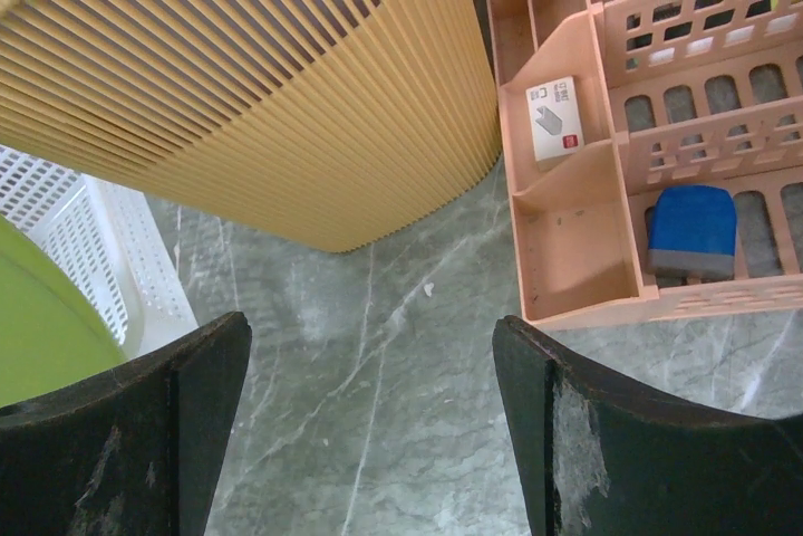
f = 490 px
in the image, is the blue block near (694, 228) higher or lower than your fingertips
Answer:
The blue block near (694, 228) is higher in the image.
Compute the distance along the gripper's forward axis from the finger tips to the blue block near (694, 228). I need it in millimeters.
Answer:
113 mm.
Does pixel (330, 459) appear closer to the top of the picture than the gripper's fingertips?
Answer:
No.
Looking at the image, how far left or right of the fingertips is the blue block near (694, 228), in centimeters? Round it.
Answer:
Something like 18 cm to the right.
